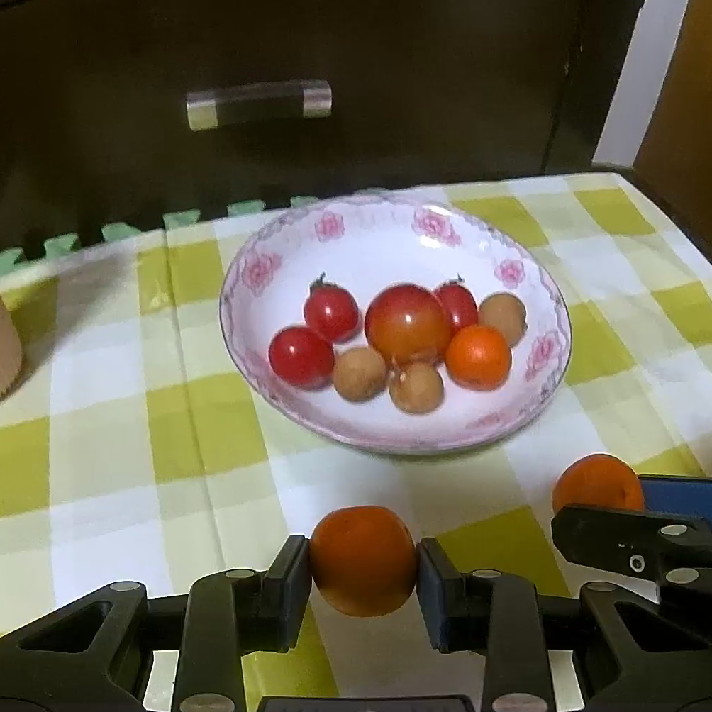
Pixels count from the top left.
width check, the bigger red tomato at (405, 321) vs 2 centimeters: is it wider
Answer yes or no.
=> Yes.
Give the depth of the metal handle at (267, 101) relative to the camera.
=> Roughly 27.1 centimeters.
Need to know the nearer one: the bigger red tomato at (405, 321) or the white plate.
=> The bigger red tomato.
